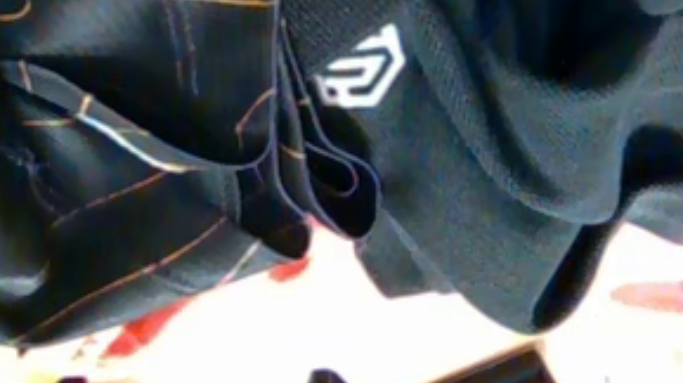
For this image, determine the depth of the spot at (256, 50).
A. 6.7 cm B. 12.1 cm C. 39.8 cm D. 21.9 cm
B. 12.1 cm

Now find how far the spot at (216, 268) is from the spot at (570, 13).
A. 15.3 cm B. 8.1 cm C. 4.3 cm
B. 8.1 cm

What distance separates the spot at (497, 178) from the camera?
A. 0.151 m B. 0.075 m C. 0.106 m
A. 0.151 m

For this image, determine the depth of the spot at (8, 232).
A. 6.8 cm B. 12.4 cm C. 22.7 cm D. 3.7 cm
B. 12.4 cm

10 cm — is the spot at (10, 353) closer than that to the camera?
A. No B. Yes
A. No

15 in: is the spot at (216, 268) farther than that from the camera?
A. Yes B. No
B. No

